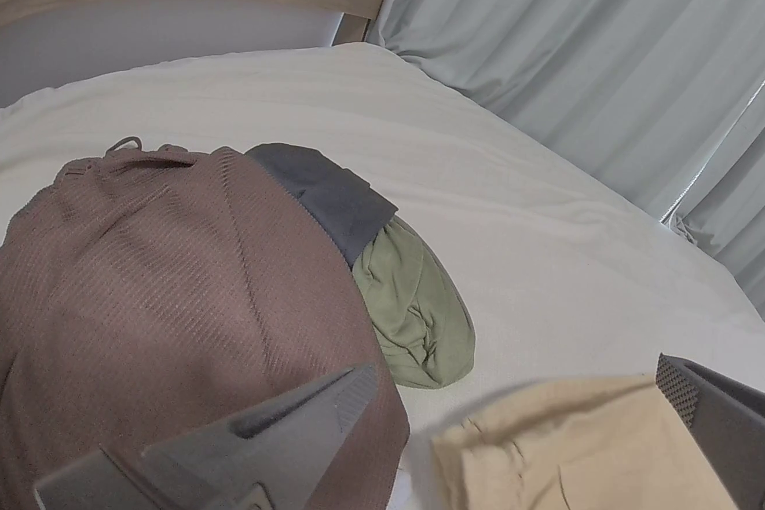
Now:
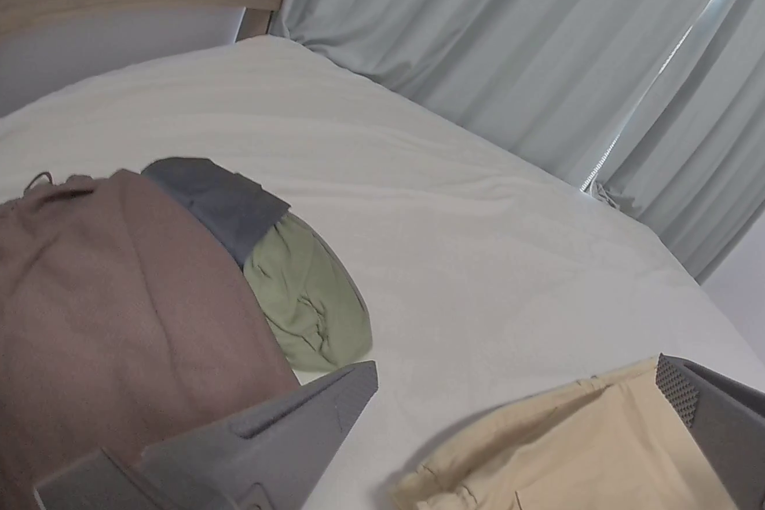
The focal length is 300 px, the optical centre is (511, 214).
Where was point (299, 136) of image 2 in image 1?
[400, 141]
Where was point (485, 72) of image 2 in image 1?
[573, 94]
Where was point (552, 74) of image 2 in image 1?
[640, 100]
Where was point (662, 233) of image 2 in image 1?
[738, 274]
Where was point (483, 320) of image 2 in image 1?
[579, 349]
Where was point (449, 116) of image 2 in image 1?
[534, 135]
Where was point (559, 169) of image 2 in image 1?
[639, 199]
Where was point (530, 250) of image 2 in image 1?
[619, 279]
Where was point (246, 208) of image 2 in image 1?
[357, 207]
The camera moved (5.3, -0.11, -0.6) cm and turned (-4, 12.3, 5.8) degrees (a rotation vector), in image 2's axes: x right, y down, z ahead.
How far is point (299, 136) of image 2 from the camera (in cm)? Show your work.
In image 1: (400, 141)
Lens distortion: too large to triangulate
Depth ≈ 41.7 cm
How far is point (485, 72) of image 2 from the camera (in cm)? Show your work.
In image 1: (573, 94)
Lens distortion: too large to triangulate
Depth ≈ 105.2 cm
